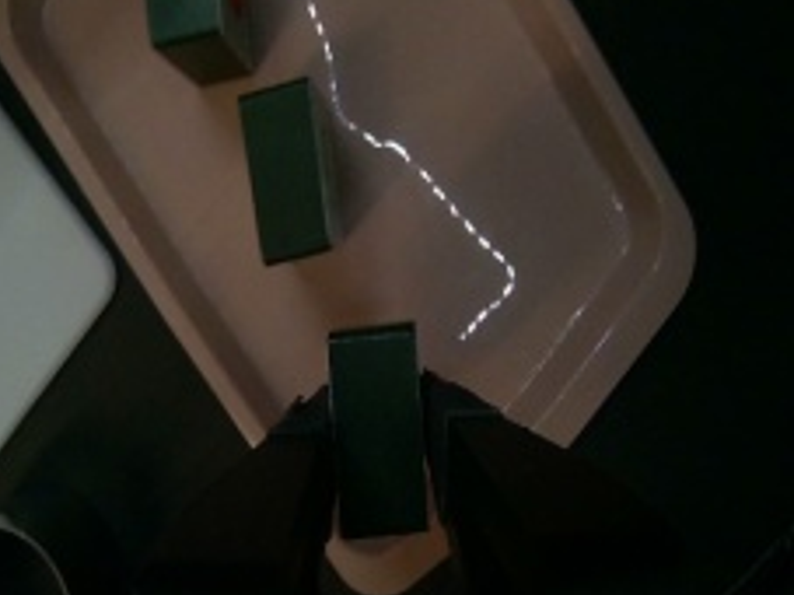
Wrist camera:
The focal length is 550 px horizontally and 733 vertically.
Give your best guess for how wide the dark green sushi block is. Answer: Maybe 1.9 centimeters.
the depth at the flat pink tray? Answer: The flat pink tray sits about 18.5 centimeters away.
